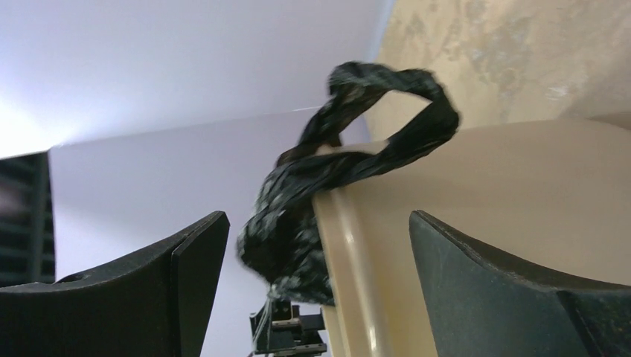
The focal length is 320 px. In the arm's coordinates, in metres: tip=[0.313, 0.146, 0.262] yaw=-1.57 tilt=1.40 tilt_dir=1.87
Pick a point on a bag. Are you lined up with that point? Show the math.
Bag: pixel (279, 245)
Spot straight below the gripper: right of the picture
Offset right in the picture ≈ 0.002 m
Offset up in the picture ≈ -0.038 m
Picture right, in the arm's axes = (cos(yaw), sin(yaw)) = (cos(-1.57), sin(-1.57)) = (0.001, -1.000)
Picture up, in the arm's axes = (-sin(yaw), cos(yaw)) = (1.000, 0.001)
Move = offset right × picture right + offset up × picture up = 0.002 × (0.001, -1.000) + (-0.038) × (1.000, 0.001) = (-0.038, -0.002) m
Target = tip + move = (0.313, 0.146) + (-0.038, -0.002) = (0.275, 0.144) m
Distance to move = √((-0.038)² + (-0.002)²) = 0.038 m
Lined up (within 0.02 m)? 0.038 ≥ 0.02, so no
